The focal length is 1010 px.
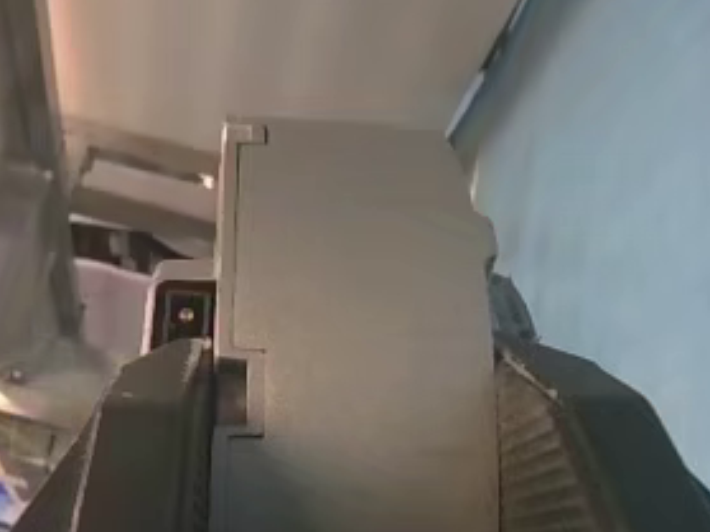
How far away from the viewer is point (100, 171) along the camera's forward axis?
3.422ft

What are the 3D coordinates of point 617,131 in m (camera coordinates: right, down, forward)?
(0.123, -0.064, 0.498)

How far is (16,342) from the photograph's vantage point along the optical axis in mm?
989

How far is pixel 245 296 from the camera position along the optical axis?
0.10 m

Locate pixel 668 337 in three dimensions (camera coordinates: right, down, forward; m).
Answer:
(0.111, 0.026, 0.379)

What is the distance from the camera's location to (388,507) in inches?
3.45

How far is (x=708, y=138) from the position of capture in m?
0.39

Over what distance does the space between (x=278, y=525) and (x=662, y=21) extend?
439mm

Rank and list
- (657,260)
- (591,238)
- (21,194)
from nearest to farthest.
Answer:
(657,260), (591,238), (21,194)

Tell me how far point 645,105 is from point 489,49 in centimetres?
39.6

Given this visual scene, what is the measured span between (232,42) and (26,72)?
0.18m

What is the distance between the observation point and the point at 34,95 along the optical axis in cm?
85.6

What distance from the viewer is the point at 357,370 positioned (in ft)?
0.30

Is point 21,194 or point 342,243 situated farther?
point 21,194

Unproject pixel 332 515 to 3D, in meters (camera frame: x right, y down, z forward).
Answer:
(-0.002, 0.021, 0.087)

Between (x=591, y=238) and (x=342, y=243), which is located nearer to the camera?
(x=342, y=243)

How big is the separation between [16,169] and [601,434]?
34.36 inches

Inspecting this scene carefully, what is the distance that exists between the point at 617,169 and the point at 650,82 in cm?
4.1

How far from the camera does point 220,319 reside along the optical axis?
0.308 feet

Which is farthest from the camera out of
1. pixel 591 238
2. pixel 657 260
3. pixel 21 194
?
pixel 21 194

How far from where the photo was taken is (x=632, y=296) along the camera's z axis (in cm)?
42.3

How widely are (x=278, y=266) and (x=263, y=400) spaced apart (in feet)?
0.05

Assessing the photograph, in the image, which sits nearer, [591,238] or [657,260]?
[657,260]
